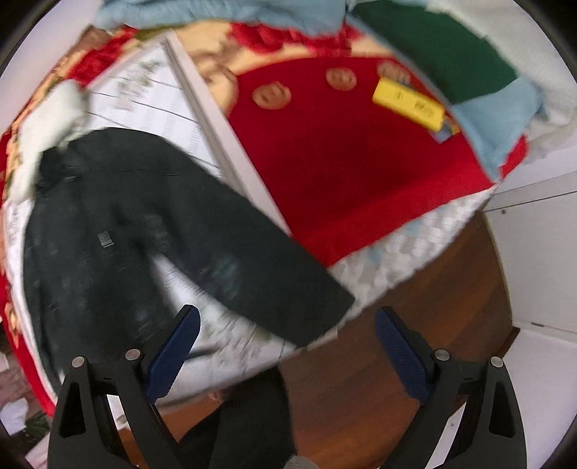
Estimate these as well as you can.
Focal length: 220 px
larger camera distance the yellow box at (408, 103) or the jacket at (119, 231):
the yellow box
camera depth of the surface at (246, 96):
27.8 centimeters
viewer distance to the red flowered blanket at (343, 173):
27.6 centimeters
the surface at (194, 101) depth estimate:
27.7 centimeters
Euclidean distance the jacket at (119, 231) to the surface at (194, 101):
23.0 centimeters
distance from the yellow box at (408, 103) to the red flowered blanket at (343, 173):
20.4 centimeters
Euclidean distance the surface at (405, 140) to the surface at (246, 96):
25.4 centimeters
